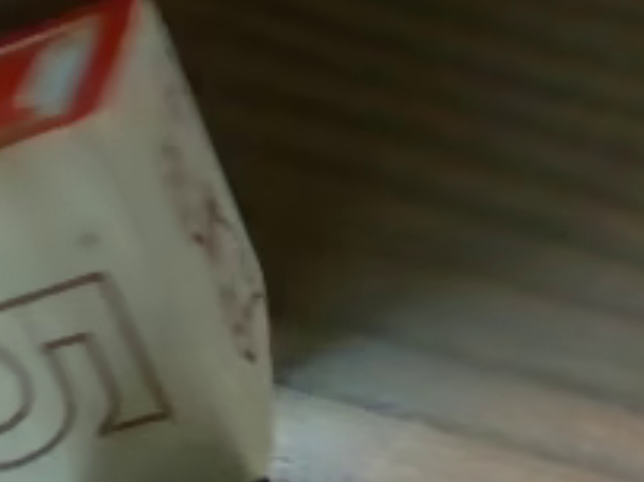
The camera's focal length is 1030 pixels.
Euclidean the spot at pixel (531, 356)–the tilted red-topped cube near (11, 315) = 6 centimeters.
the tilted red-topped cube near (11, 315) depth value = 7 centimeters.
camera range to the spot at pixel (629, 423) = 11 centimeters.
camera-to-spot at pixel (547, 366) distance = 11 centimeters.
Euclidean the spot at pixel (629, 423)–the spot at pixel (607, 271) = 2 centimeters.
